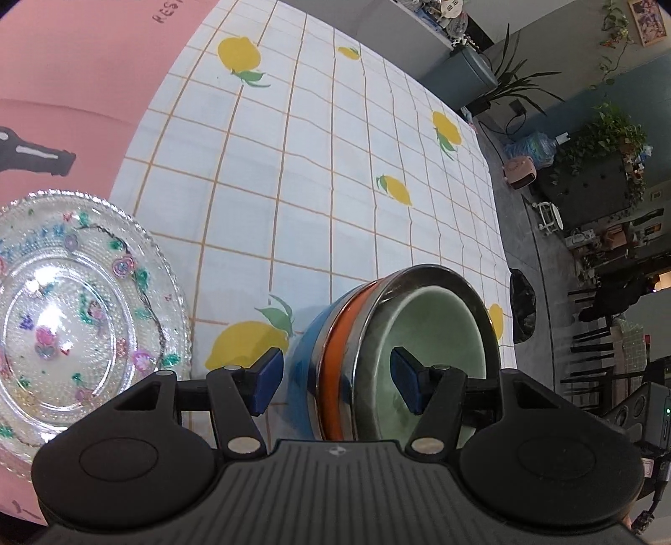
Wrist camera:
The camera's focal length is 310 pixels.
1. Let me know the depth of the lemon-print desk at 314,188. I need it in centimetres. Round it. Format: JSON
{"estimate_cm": 26}
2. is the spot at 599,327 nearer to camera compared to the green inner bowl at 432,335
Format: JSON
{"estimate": false}
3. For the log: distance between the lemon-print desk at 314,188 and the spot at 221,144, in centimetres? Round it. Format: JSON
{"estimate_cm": 9}
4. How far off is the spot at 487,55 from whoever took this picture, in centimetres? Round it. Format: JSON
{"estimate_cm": 138}
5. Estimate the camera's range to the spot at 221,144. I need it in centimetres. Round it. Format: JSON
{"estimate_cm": 21}
